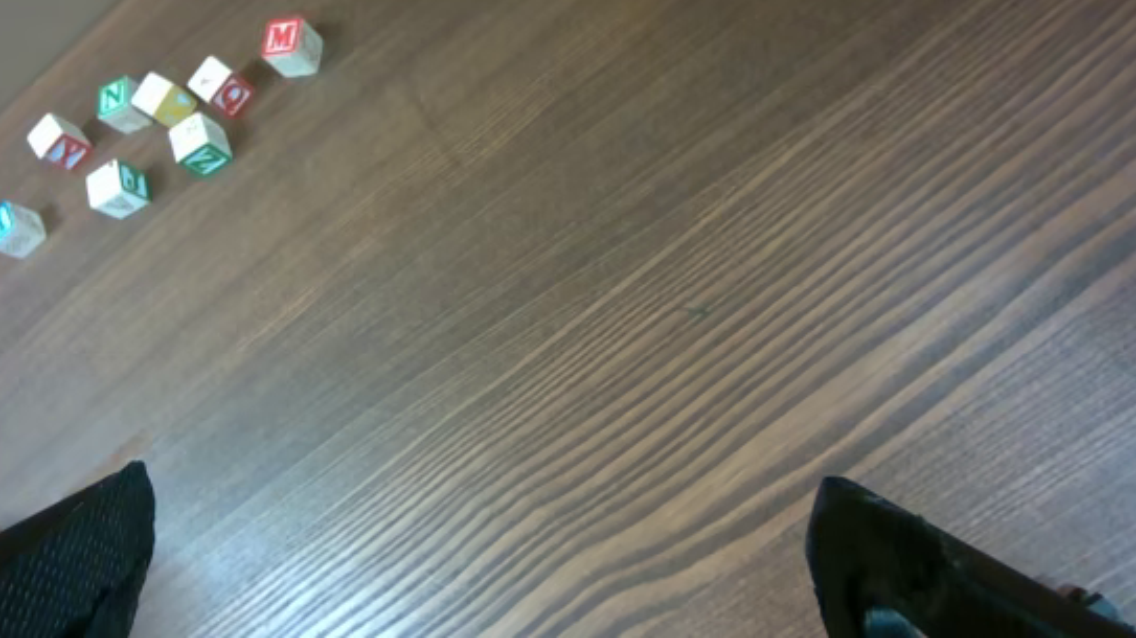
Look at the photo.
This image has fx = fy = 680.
A straight line from the numbered block seen at 293,44 to the green-lettered cube seen at 118,114 would be 169 mm long.
